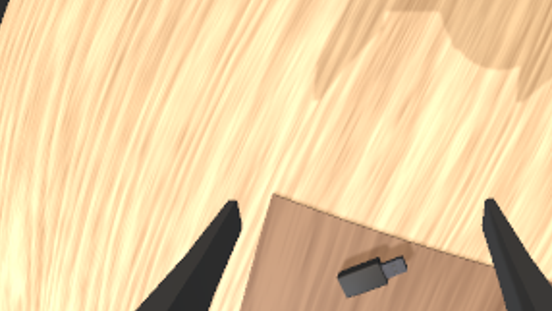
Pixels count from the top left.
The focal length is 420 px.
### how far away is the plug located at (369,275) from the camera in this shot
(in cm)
20.7 centimeters

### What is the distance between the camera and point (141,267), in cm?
25.9 centimeters

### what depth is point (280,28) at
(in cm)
21.7 centimeters

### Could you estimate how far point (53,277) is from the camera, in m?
0.287 meters

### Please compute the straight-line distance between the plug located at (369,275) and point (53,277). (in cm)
23.7 centimeters

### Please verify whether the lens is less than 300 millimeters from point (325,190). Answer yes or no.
yes

